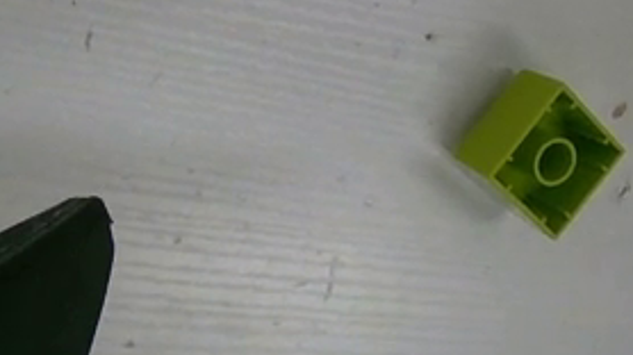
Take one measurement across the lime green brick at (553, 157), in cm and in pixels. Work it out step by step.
Real size ≈ 3.6 cm
Opposite edges: (490, 104), (593, 191)
Size in pixels = √((593 - 490)² + (191 - 104)²) = 135 px
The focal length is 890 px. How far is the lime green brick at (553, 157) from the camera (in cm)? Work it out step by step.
Depth = focal length · real size / size in pixels = 890 · 3.6 / 135 = 23.7 cm
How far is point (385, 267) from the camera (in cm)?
24.5
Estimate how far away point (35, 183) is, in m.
0.197
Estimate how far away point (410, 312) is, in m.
0.253
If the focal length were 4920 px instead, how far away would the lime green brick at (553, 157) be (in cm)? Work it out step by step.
Depth = focal length · real size / size in pixels = 4920 · 3.6 / 135 = 131.2 cm
